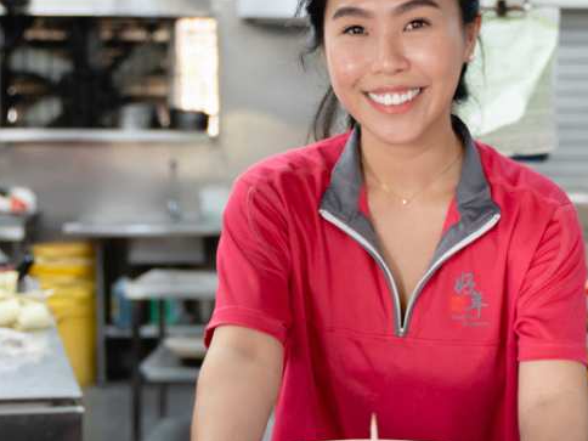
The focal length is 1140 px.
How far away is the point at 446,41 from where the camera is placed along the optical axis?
1.90 meters

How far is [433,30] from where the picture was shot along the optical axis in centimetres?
189

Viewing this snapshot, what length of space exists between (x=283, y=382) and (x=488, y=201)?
0.51m

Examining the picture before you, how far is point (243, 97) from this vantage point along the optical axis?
26.7 feet

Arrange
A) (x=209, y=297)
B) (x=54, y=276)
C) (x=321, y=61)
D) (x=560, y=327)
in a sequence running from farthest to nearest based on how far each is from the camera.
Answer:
(x=54, y=276), (x=209, y=297), (x=321, y=61), (x=560, y=327)

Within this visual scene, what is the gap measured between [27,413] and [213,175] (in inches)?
204

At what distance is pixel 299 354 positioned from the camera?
2.04 m

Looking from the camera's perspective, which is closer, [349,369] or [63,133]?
[349,369]

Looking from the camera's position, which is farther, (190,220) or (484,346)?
(190,220)

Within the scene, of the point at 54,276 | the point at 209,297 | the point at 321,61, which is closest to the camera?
the point at 321,61

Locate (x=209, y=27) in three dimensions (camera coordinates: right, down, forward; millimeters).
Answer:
(-579, -1335, 8057)

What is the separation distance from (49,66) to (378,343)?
6.47 meters

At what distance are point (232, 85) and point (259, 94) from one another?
0.20m

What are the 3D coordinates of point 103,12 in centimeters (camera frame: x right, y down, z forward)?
(-128, -140, 795)

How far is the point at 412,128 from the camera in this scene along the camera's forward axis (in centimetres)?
191

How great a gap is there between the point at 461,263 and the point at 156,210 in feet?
20.9

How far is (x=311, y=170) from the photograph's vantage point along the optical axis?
2.07m

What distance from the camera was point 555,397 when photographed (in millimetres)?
1772

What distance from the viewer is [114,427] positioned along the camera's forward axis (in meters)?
6.60

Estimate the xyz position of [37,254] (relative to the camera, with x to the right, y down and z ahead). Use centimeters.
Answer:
(-169, 23, 768)

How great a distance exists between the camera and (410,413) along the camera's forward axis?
78.3 inches

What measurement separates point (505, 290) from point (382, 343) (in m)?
0.24

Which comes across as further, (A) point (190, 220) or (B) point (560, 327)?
(A) point (190, 220)
